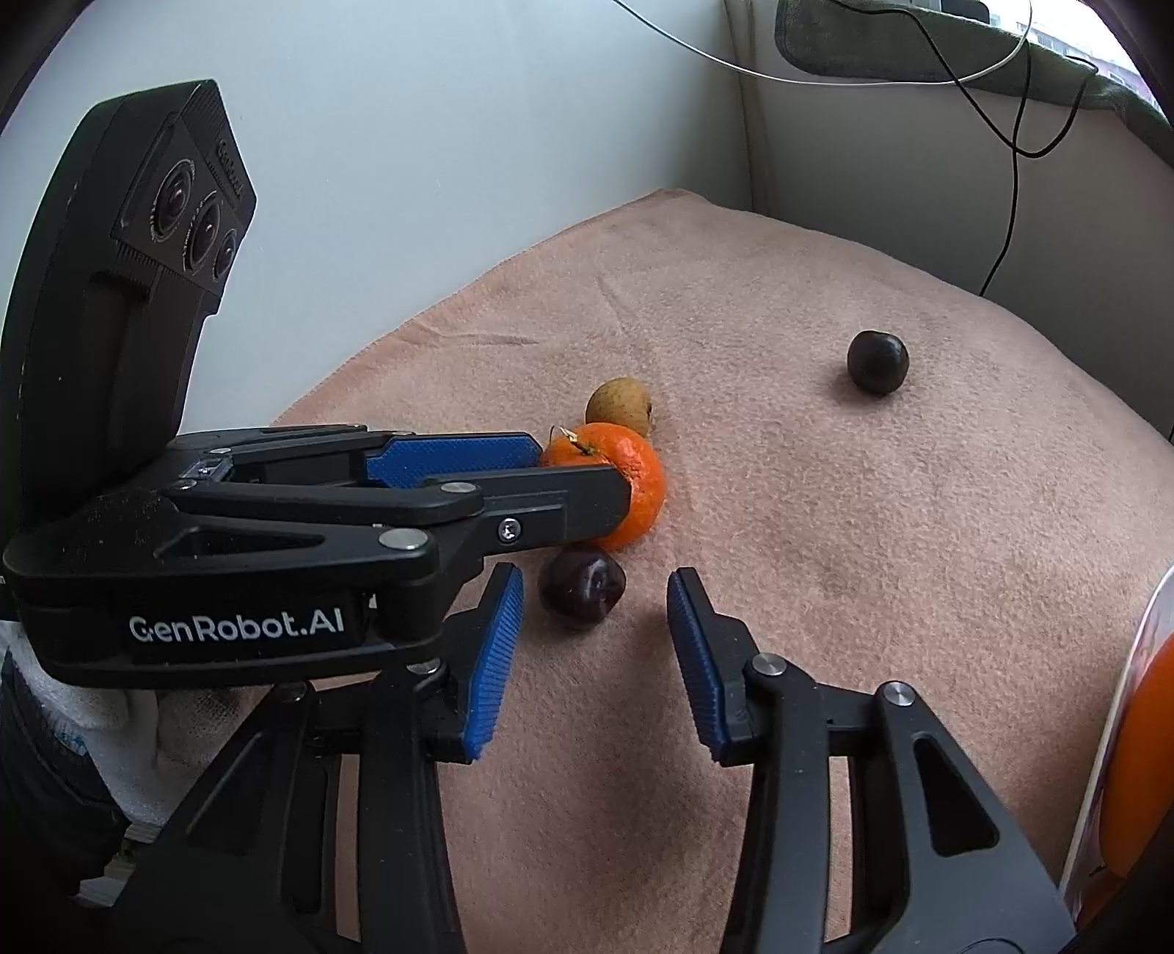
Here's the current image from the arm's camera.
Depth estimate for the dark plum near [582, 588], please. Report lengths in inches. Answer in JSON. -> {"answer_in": 4.7}
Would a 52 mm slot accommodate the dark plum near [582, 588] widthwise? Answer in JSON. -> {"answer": true}
